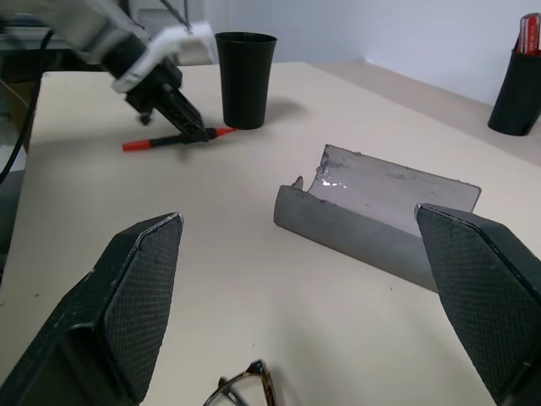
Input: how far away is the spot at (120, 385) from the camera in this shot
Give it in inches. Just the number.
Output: 2.4
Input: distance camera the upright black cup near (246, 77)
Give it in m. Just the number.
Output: 0.420
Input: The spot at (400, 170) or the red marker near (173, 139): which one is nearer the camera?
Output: spot at (400, 170)
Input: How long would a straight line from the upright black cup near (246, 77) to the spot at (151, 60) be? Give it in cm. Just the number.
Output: 12.3
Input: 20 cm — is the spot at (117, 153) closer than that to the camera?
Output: no
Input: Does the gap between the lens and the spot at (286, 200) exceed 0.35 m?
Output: no
